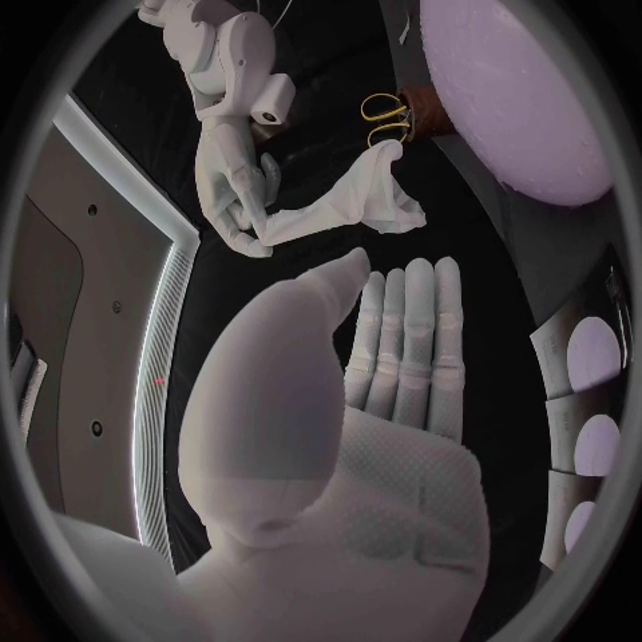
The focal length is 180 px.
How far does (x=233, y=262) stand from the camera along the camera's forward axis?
0.990 metres

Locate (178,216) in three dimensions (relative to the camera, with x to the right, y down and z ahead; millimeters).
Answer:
(-1216, -720, 1140)

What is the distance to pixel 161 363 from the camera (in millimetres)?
961

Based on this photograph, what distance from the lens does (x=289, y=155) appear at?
1.036 m

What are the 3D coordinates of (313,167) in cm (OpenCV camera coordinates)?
(-5.3, -70.6, 88.8)

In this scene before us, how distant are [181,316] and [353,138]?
4.961 ft

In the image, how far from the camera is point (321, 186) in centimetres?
81.7

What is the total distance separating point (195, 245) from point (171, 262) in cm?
26.7

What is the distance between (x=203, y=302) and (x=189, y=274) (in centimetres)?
44.8

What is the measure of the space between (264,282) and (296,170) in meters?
0.620

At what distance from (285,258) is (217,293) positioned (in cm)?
49.8

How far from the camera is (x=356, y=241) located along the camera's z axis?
0.676 metres

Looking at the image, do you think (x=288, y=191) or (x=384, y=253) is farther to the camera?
(x=288, y=191)

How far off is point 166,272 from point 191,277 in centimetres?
21.2

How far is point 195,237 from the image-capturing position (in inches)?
51.23

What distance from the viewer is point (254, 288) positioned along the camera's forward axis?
0.846 metres

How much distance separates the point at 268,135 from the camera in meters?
0.915

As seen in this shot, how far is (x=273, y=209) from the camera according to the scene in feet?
3.089

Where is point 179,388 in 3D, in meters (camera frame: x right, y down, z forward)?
(-0.908, 0.336, 0.911)
